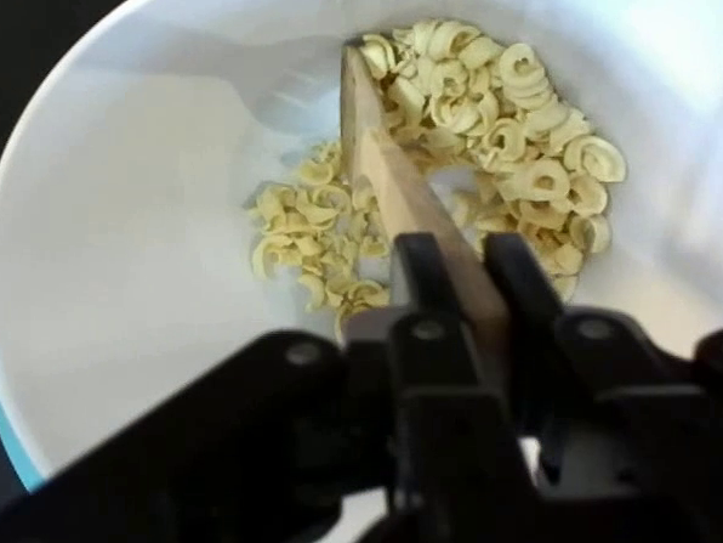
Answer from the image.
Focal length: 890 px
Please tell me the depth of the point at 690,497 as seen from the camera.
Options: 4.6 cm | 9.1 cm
9.1 cm

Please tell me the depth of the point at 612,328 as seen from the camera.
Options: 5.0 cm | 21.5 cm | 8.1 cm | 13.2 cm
13.2 cm

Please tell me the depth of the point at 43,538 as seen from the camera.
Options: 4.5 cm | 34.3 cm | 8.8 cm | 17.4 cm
8.8 cm

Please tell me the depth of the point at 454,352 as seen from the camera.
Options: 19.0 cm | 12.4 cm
12.4 cm

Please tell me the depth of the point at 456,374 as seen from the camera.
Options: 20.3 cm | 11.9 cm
11.9 cm

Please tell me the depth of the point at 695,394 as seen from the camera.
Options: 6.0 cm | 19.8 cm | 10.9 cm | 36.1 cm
10.9 cm

